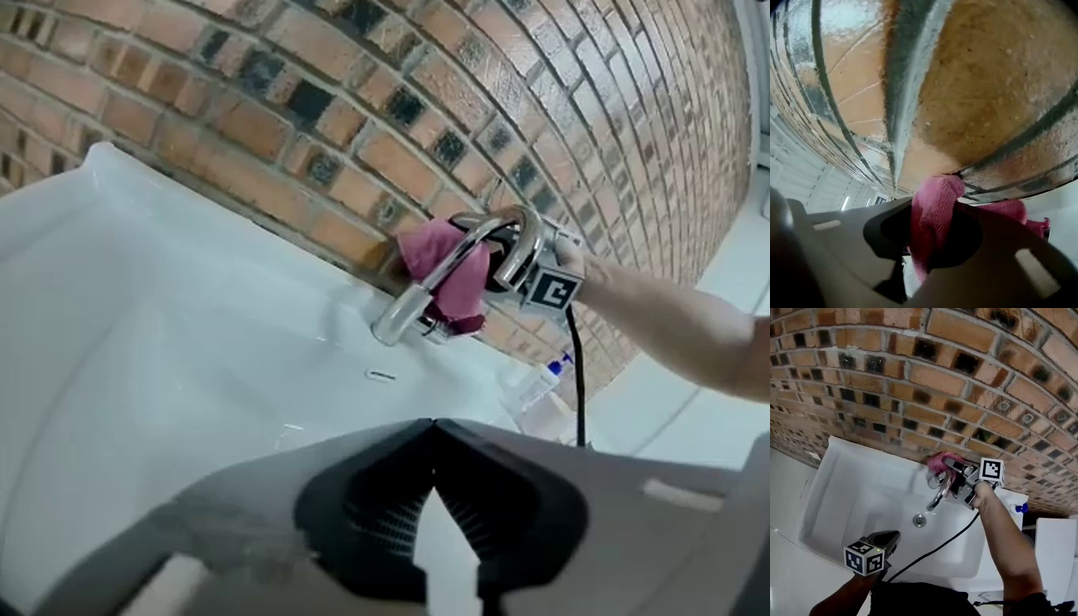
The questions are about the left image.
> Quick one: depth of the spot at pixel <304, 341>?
11.7 inches
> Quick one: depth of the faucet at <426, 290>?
12.5 inches
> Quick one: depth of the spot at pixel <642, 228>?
15.1 inches
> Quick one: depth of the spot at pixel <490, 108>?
9.5 inches
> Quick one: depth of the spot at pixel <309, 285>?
13.3 inches
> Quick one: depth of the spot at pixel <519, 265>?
6.7 inches
